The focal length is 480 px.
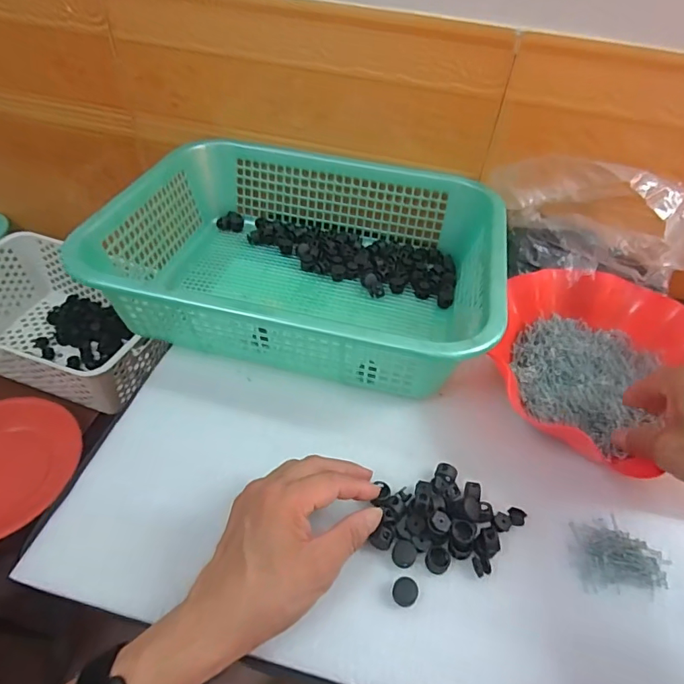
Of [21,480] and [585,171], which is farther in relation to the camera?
[21,480]

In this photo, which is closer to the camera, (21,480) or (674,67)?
(674,67)

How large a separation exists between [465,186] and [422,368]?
0.257 m

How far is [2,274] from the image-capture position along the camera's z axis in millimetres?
764

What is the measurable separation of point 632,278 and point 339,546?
39.3cm

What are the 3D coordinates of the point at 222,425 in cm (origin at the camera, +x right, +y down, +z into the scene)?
(-11.0, 7.7, 44.5)

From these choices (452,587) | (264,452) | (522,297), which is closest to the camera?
(452,587)

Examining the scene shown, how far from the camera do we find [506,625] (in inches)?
12.93

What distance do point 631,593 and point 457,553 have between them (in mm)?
125

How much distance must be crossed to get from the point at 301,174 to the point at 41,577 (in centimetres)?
48.0

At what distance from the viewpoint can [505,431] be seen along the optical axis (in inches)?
16.83

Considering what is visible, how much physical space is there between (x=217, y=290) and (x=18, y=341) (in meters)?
0.439

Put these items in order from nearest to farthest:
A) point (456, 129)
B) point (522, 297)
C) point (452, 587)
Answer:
1. point (452, 587)
2. point (522, 297)
3. point (456, 129)

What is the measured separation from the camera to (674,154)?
487mm

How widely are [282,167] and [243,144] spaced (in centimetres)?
6.0

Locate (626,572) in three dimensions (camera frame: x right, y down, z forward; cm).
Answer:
(20.7, 16.7, 35.1)

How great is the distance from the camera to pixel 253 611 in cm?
27.9

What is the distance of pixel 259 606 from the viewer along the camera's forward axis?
0.919 ft

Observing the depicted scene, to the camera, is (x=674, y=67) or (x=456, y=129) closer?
(x=674, y=67)

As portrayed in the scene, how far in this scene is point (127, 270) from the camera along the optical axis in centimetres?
49.0

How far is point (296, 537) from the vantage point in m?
0.295

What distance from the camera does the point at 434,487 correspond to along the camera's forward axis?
38.3 centimetres

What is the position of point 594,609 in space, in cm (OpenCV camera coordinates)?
(17.6, 18.6, 33.7)
